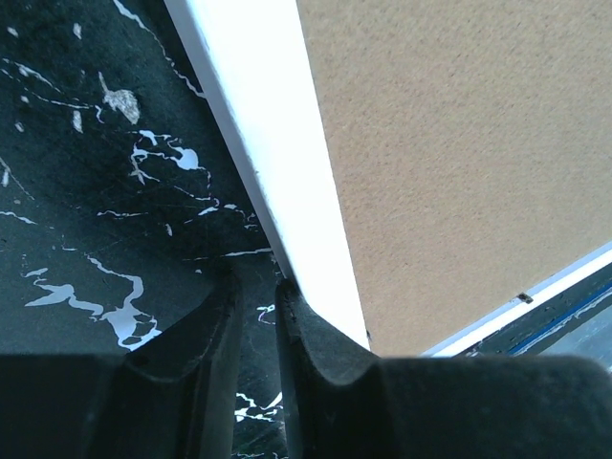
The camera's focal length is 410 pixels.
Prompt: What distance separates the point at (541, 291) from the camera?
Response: Around 233 millimetres.

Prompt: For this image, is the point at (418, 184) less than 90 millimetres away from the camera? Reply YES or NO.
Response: NO.

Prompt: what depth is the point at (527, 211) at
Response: Around 175 millimetres.

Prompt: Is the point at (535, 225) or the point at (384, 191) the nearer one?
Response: The point at (384, 191).

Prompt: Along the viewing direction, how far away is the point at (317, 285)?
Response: Around 132 millimetres.

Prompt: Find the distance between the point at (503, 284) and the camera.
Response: Around 210 millimetres.

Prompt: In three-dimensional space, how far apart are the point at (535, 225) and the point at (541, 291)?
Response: Around 66 millimetres.

